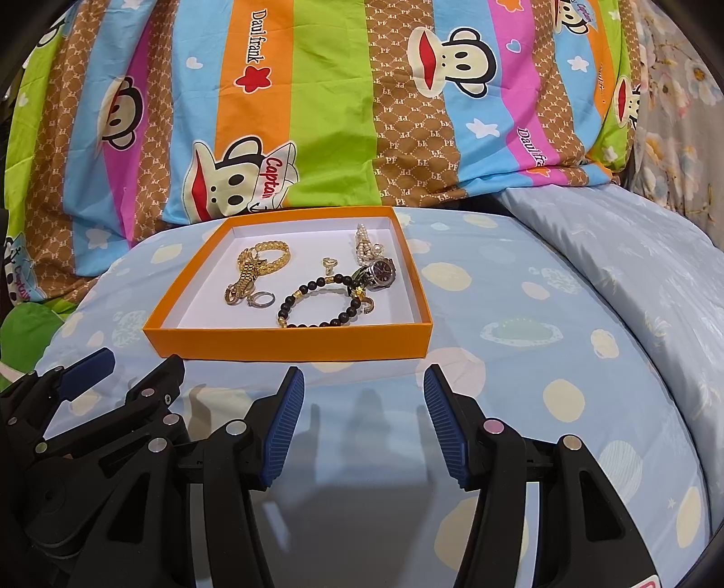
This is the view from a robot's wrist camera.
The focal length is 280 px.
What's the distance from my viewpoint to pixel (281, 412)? I'd estimate 3.4 in.
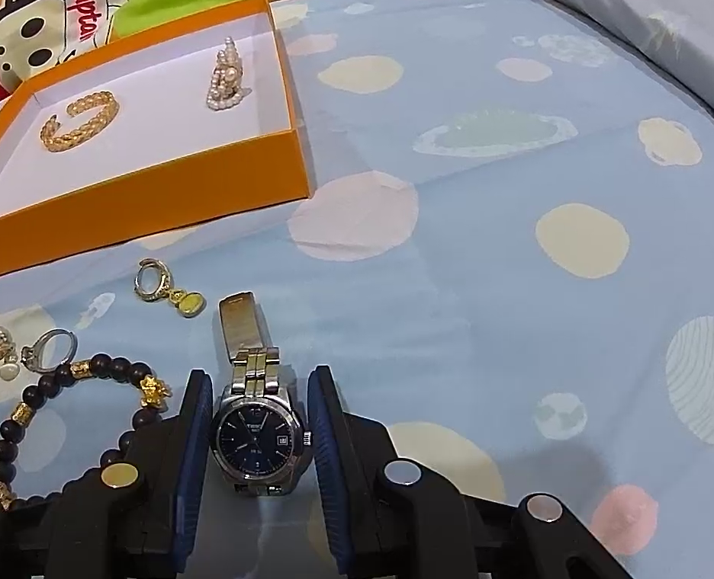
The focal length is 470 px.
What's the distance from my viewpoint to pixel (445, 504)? I'd estimate 2.8 in.
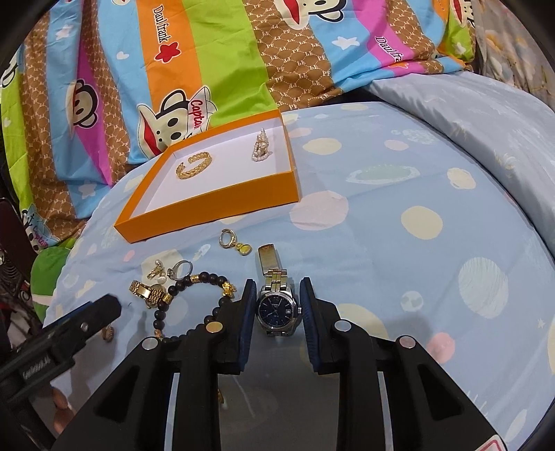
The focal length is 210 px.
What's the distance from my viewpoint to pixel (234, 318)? I'd estimate 3.2 in.
